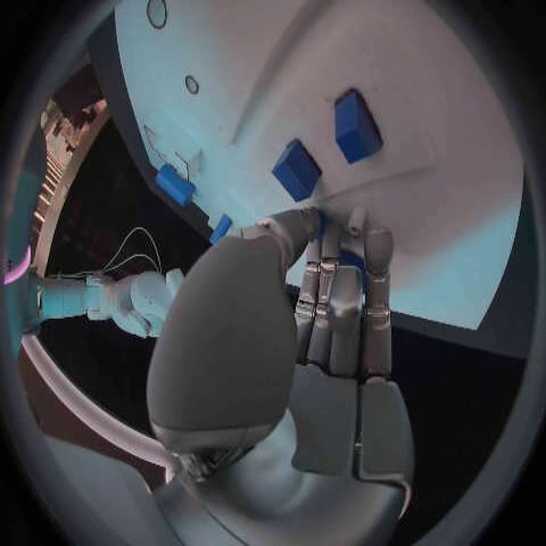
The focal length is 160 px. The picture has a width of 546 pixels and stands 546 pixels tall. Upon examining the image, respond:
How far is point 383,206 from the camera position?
0.234 ft

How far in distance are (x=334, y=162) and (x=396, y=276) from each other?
0.100 m

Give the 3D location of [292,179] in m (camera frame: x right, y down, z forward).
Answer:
(0.009, -0.037, 0.070)

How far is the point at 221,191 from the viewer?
0.174 meters

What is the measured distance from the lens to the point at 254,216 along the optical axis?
6.91 inches

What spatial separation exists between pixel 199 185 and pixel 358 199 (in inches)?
8.32

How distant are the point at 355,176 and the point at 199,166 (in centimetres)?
16.9

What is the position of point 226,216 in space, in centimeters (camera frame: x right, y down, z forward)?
(-6.4, -6.0, 19.6)

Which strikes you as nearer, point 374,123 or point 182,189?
point 374,123

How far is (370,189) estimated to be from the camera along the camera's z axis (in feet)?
0.226

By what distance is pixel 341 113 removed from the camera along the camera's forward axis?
4.1cm

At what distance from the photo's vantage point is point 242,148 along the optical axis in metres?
0.099

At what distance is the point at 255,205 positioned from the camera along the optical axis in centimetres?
15.3

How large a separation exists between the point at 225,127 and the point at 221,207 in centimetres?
13.2

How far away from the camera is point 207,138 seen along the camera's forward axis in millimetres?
107

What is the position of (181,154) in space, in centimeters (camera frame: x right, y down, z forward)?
(-9.2, -9.4, 11.9)

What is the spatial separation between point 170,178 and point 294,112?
0.697 ft

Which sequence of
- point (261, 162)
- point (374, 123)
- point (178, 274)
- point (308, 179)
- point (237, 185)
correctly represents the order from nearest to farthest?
point (374, 123)
point (308, 179)
point (261, 162)
point (237, 185)
point (178, 274)

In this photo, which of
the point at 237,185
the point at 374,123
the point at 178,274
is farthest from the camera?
the point at 178,274

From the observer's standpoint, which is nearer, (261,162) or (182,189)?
(261,162)

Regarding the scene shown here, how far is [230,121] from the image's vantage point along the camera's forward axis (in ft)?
0.262

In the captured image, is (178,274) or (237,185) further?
(178,274)

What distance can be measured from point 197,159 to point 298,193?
5.08 inches
